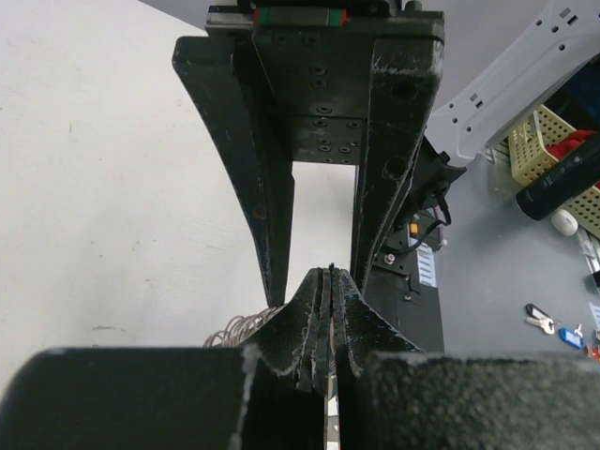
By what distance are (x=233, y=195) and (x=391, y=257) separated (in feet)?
0.71

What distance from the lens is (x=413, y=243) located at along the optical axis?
21.82 inches

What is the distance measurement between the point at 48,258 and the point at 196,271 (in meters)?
0.13

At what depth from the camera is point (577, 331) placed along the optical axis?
0.61 m

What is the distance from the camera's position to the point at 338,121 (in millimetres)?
174

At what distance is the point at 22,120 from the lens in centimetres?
44.9

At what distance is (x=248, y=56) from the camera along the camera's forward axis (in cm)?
14.2

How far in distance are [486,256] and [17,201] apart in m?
0.61

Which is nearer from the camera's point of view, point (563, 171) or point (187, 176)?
point (187, 176)

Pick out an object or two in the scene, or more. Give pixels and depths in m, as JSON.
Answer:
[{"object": "black cylinder", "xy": [580, 163], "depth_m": 0.642}]

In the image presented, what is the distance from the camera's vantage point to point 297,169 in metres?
0.57

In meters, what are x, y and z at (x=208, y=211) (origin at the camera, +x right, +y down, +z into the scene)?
(-0.103, -0.015, 0.473)

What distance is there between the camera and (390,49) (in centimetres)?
12.2

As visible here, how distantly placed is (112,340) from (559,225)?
775 millimetres

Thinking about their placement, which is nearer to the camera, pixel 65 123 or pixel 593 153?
pixel 65 123

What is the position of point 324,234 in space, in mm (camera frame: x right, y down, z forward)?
(32, 13, 519)

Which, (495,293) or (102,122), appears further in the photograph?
(495,293)

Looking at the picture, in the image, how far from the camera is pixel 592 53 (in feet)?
1.14
